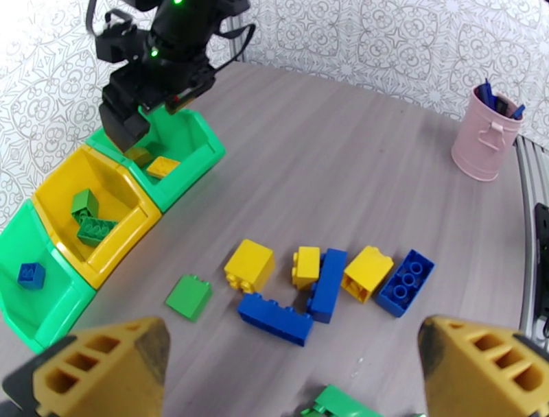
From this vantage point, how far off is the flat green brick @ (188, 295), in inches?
10.0
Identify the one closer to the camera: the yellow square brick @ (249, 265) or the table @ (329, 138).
yellow square brick
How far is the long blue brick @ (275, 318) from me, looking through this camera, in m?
0.223
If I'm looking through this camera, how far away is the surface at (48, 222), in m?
0.233
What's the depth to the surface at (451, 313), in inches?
9.4
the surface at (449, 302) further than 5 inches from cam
yes
